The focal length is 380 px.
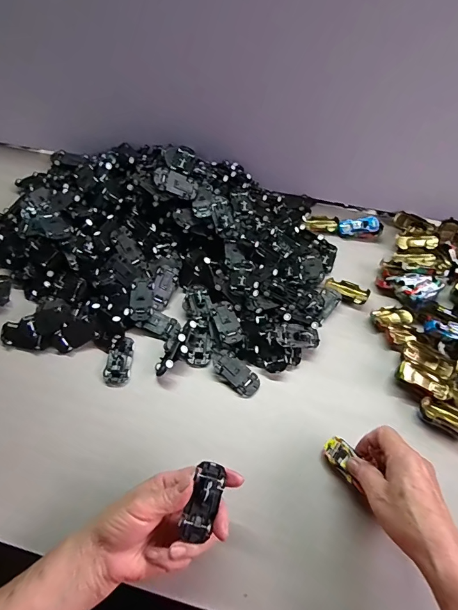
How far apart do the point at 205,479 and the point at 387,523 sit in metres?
0.16

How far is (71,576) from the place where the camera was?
0.32 meters

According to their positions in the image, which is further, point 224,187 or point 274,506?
point 224,187

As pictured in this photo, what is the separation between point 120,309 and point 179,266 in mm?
110

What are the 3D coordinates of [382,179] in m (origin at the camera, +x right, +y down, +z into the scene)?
(0.477, -0.389, 1.178)

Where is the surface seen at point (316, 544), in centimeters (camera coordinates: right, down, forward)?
(8.8, 24.0, 38.1)

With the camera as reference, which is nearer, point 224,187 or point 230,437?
point 230,437

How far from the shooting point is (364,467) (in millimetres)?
373

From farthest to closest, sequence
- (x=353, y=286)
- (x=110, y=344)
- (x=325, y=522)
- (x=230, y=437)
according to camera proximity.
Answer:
(x=353, y=286)
(x=110, y=344)
(x=230, y=437)
(x=325, y=522)

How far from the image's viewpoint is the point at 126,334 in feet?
1.63

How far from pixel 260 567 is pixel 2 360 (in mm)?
390

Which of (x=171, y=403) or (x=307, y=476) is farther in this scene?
(x=171, y=403)

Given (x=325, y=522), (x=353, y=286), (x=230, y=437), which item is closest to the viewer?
(x=325, y=522)

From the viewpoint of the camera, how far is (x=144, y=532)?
1.079 feet

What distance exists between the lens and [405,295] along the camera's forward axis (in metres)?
0.54

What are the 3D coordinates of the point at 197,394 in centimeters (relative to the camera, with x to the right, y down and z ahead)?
(-3.9, 10.9, 46.5)

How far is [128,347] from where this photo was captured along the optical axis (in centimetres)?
49.2

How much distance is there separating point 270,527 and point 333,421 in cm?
13.3

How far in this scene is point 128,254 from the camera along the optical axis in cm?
53.6

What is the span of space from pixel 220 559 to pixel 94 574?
0.12 m

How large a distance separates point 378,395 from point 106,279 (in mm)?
379

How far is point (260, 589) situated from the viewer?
0.35m

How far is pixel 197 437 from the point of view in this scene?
17.19 inches
